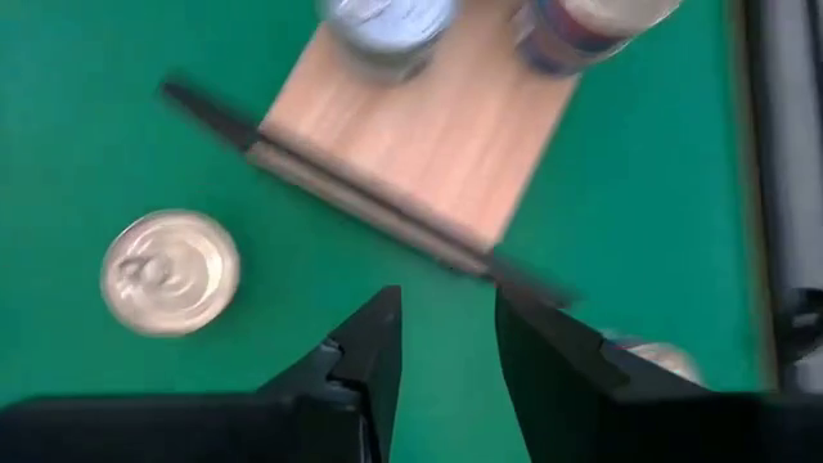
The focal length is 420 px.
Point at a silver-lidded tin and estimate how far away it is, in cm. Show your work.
Position in the image: (170, 278)
Endpoints: (102, 272), (238, 272)
Size in the image = 238 - 102 = 136 px
Real size ≈ 9.0 cm
Distance from the camera = focal length * real size / size in the image = 420 * 9.0 / 136 = 27.8 cm
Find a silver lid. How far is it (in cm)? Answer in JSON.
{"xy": [619, 18], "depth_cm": 25.9}
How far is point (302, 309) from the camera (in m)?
0.353
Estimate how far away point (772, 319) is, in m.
0.414
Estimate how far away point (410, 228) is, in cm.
32.3
